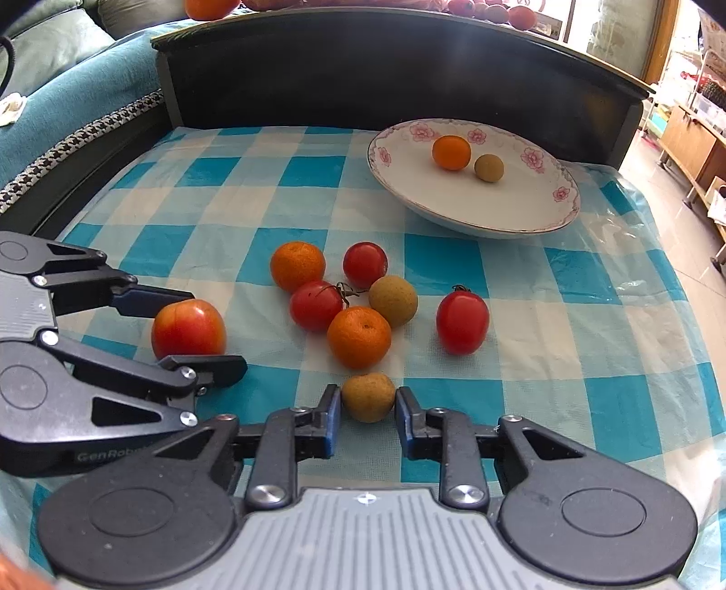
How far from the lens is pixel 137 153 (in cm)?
37.7

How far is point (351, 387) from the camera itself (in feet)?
0.43

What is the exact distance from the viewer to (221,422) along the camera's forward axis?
85mm

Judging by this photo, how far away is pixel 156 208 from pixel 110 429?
0.788ft

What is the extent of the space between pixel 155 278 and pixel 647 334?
34.6cm

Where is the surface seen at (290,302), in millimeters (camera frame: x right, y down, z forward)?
(-40, -8, 179)

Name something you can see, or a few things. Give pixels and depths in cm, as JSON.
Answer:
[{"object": "small brown fruit", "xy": [368, 397], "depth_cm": 12.9}]

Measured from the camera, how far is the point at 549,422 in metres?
0.15

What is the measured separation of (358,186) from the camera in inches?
10.34

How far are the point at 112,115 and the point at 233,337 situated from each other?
40.7 cm

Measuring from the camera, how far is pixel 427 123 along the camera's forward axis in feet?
0.91

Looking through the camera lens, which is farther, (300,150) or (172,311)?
(300,150)

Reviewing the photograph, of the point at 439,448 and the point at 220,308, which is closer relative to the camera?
the point at 439,448

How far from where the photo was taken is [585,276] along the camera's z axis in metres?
0.21

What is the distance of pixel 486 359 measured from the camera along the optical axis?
0.573ft

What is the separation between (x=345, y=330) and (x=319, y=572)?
12.6 centimetres

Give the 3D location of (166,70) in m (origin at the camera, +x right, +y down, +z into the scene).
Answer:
(-0.280, -0.347, 0.317)

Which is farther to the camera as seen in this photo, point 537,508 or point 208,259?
point 208,259
